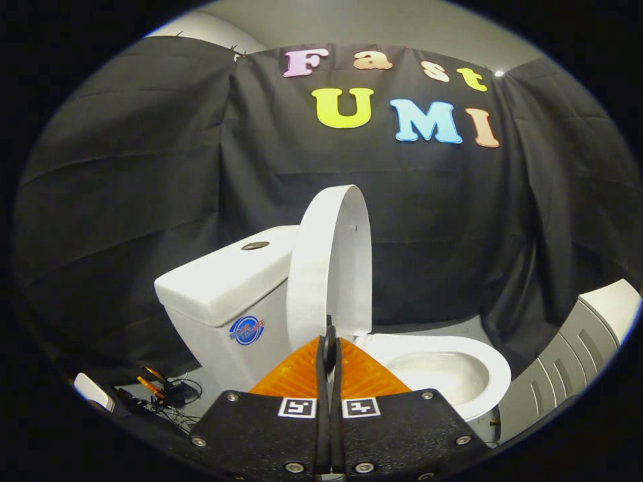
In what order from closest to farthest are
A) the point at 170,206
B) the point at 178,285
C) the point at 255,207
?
1. the point at 178,285
2. the point at 170,206
3. the point at 255,207

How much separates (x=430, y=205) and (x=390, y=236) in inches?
10.86

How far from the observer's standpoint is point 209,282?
227mm

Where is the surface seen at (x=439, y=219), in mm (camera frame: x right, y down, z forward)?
(591, -125, 970)

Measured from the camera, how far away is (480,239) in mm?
941

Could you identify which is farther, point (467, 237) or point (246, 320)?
point (467, 237)

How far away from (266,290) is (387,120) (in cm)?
107.0

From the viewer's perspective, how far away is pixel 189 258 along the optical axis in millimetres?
910

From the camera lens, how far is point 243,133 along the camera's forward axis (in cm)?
94.3

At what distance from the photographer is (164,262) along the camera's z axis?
780mm

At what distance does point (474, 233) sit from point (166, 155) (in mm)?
1584

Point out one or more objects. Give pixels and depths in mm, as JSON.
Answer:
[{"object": "tank", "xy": [228, 282], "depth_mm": 228}]

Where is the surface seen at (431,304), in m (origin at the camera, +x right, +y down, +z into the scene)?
(0.632, 0.422, 1.086)

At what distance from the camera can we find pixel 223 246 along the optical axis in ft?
3.659

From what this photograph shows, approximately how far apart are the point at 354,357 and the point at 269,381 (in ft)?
0.176

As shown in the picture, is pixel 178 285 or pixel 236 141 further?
pixel 236 141

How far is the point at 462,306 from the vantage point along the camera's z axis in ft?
3.465

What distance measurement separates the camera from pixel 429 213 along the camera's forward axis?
97.3 centimetres
